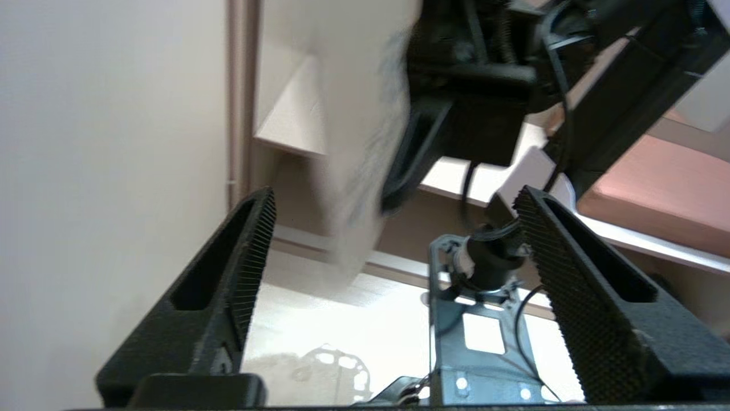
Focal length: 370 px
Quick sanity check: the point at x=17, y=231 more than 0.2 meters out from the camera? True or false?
true
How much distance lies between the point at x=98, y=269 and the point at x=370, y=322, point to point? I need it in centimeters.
76.8 centimeters
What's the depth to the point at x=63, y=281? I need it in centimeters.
35.7 centimeters
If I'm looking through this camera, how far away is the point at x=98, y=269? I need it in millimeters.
412 millimeters
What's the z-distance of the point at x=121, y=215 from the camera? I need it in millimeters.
437 millimeters
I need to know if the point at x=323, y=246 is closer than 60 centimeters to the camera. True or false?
false
